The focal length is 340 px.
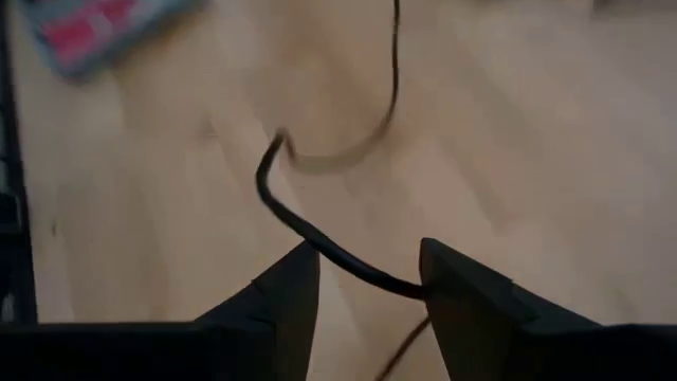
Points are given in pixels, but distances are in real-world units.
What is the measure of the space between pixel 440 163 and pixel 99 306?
0.317 metres

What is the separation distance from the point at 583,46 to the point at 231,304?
387 mm

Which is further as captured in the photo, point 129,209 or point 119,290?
point 129,209

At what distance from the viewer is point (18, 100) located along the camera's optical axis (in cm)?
40.4

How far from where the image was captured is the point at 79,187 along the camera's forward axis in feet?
1.123

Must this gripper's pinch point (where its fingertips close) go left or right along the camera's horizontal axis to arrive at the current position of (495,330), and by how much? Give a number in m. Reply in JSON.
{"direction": "right", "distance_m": 0.019}

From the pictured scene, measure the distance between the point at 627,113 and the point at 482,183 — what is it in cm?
13.9

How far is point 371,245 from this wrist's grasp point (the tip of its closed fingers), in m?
0.171

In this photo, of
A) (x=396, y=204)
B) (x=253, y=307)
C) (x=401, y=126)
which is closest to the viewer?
(x=253, y=307)

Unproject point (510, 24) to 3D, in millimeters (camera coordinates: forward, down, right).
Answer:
(338, -166, 167)

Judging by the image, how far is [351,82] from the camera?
341 mm

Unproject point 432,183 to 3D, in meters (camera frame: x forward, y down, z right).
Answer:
(0.290, -0.007, 0.076)

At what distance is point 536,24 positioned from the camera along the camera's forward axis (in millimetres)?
334

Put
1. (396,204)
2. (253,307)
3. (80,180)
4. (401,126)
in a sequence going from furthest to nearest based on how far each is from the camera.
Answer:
(80,180) → (401,126) → (396,204) → (253,307)

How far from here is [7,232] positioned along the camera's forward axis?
1.032ft

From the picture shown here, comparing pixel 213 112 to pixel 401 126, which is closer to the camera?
pixel 401 126

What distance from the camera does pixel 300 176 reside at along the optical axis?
31.0 centimetres

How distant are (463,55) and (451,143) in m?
0.099

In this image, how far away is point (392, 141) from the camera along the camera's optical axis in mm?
309

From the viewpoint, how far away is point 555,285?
24.8cm

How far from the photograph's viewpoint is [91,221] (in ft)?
1.067

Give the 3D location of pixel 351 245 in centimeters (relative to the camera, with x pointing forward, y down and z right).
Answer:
(28.0, 4.3, 0.8)

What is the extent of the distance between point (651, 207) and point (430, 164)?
16.8 centimetres

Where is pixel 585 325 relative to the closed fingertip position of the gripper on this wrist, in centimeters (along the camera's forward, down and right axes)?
(-5.2, 0.4, 3.0)

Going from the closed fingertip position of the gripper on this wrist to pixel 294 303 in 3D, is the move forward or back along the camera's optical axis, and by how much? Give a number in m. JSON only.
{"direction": "back", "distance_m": 0.040}

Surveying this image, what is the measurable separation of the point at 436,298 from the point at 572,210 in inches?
9.08

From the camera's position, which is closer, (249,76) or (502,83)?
(502,83)
